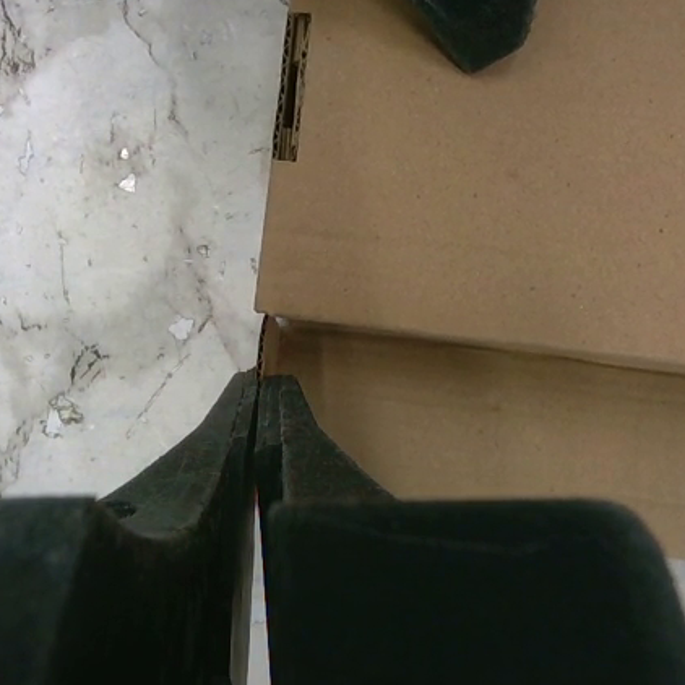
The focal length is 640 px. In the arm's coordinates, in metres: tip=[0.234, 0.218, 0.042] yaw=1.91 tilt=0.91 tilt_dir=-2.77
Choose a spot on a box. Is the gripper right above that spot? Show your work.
Box: at (536, 271)
Going straight down, the gripper lands at: (270, 375)
Error right in the image ≈ 0.055 m
Error up in the image ≈ 0.024 m
Image right, in the arm's axes = (cos(yaw), sin(yaw)) = (cos(1.91), sin(1.91)) = (-0.333, 0.943)
Image up, in the arm's axes = (-sin(yaw), cos(yaw)) = (-0.943, -0.333)
Move = error right · image right + error up · image up = 0.055 · (-0.333, 0.943) + 0.024 · (-0.943, -0.333) = (-0.041, 0.044) m
Target = tip + move = (0.234, 0.218) + (-0.041, 0.044) = (0.193, 0.262) m
Distance to move = √((-0.041)² + 0.044²) = 0.060 m
Lined up (within 0.02 m)? 0.060 ≥ 0.02, so no
